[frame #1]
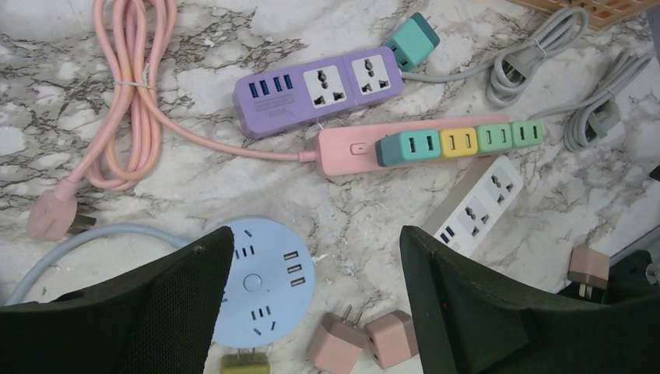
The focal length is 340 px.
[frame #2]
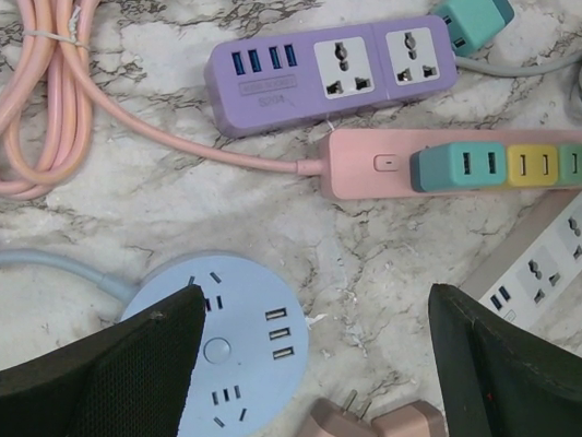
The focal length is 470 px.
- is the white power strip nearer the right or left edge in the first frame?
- right
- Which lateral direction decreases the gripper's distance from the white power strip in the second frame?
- right
